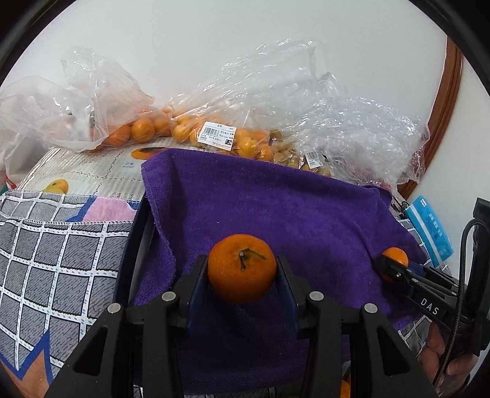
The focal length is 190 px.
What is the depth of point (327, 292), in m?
0.148
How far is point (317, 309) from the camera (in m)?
0.068
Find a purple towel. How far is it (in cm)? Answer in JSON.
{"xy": [329, 226], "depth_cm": 21.5}
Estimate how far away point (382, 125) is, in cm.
20.8
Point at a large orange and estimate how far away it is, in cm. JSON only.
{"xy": [242, 268], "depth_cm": 9.7}
